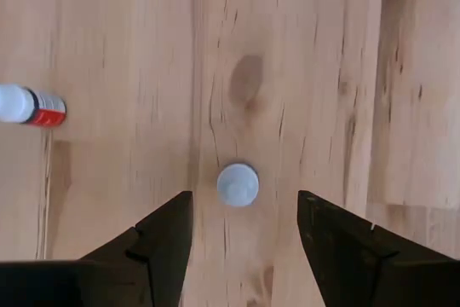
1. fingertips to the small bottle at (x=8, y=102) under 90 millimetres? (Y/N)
N
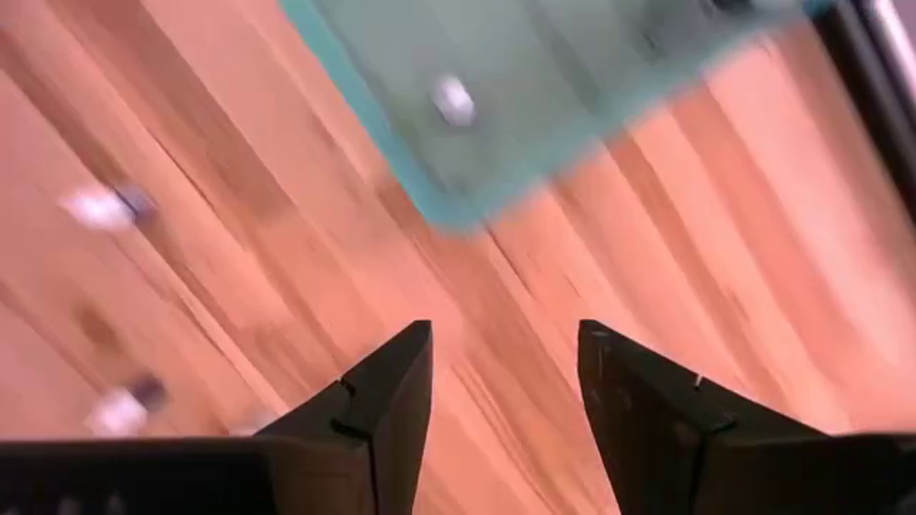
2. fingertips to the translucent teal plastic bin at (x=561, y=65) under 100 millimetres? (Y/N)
N
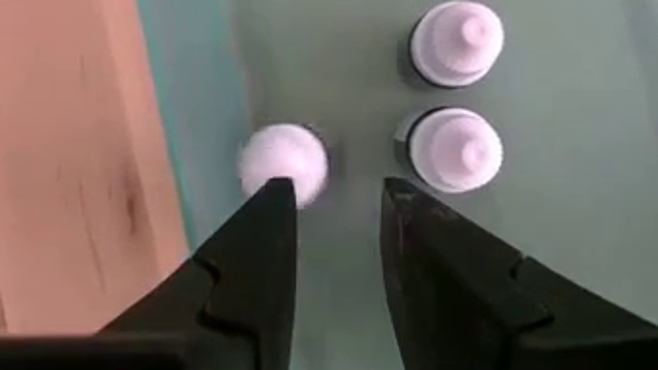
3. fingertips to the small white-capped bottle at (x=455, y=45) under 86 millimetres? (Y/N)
Y
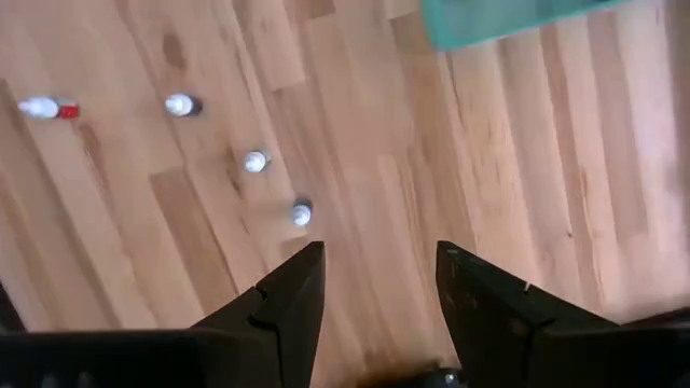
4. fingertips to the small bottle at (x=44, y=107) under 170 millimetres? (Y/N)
N
